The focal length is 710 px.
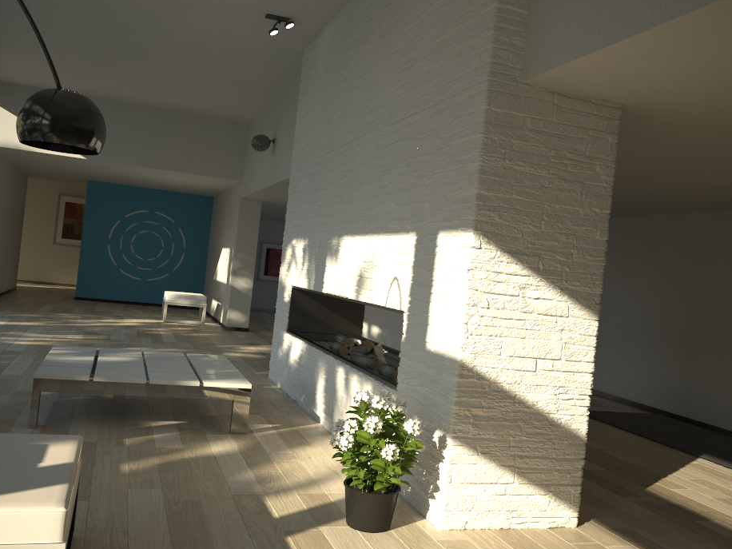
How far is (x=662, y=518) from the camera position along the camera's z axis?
140 inches

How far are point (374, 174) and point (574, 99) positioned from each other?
4.77ft

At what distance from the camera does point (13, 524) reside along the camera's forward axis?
5.89 feet

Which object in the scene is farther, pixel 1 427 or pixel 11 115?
pixel 11 115

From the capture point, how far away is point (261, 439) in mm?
4248

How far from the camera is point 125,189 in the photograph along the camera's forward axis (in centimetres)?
1308

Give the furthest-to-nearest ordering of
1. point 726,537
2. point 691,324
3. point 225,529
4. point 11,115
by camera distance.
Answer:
point 11,115, point 691,324, point 726,537, point 225,529

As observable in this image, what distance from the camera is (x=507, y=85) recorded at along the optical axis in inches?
120

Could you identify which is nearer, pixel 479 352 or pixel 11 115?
pixel 479 352

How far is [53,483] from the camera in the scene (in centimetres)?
200

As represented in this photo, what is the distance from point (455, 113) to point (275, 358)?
3628 millimetres

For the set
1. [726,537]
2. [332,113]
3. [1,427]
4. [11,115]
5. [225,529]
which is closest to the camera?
[225,529]

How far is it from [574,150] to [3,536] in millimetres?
2611

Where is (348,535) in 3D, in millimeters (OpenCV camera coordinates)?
(-73, 1049, 2862)

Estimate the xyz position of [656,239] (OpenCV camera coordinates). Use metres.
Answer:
(2.90, -0.35, 7.11)

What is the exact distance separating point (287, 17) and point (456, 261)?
3.46m

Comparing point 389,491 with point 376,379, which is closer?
point 389,491

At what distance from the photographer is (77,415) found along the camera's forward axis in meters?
4.32

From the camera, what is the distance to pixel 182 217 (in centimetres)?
1344

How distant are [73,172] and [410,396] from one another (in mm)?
9958

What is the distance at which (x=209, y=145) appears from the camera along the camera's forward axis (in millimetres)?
10192

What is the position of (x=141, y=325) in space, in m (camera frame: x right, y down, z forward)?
(-3.11, 0.71, 9.76)

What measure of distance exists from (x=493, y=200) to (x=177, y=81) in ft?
20.4
